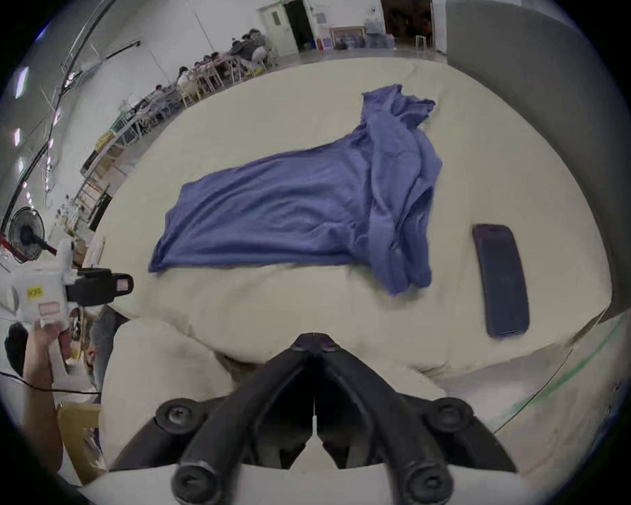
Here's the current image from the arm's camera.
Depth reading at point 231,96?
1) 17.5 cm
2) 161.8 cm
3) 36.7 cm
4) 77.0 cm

4

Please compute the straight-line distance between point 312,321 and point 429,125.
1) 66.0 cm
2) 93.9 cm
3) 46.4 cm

3

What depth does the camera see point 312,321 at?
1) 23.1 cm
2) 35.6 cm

1

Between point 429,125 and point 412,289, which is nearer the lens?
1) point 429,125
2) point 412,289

2

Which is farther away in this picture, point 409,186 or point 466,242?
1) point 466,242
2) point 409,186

2

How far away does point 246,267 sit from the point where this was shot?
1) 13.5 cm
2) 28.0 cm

2

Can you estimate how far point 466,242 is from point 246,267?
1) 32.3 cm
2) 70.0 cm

1

